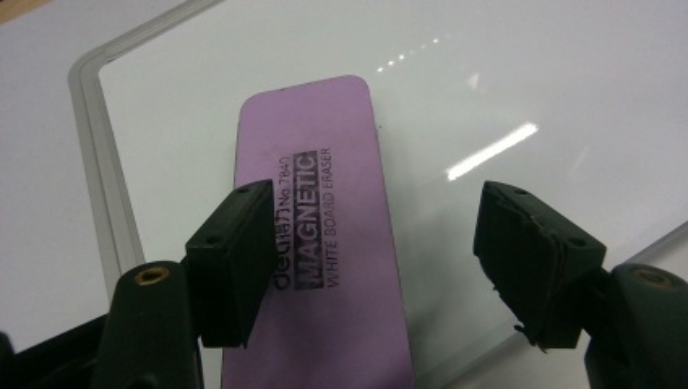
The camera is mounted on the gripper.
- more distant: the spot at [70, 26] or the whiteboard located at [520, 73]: the spot at [70, 26]
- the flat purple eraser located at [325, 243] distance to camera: 0.097 meters
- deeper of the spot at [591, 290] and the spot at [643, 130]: the spot at [643, 130]
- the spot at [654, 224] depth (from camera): 0.120 meters
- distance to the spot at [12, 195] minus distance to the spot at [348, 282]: 0.097 meters
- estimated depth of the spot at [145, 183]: 0.168 meters
